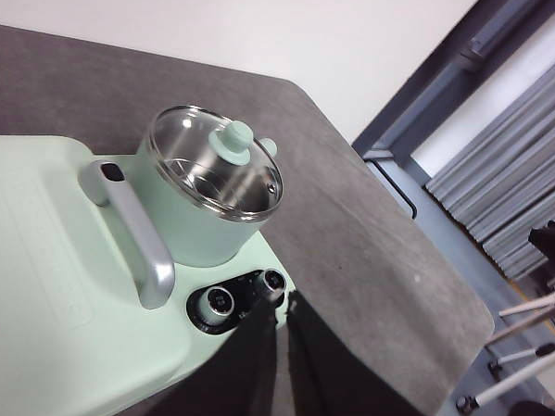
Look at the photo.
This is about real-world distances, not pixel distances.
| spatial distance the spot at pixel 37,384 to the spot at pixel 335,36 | 1.03 meters |
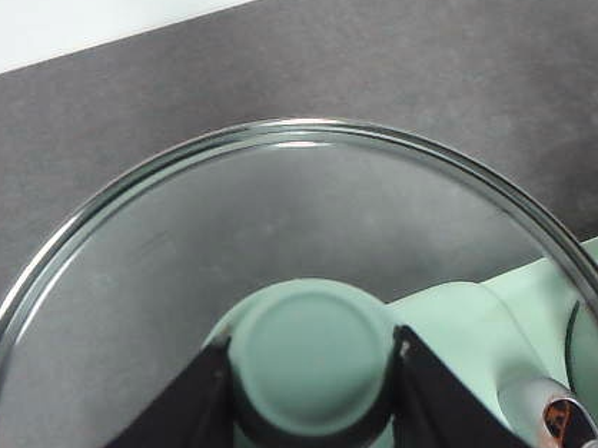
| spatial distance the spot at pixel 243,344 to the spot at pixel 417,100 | 0.42 meters |
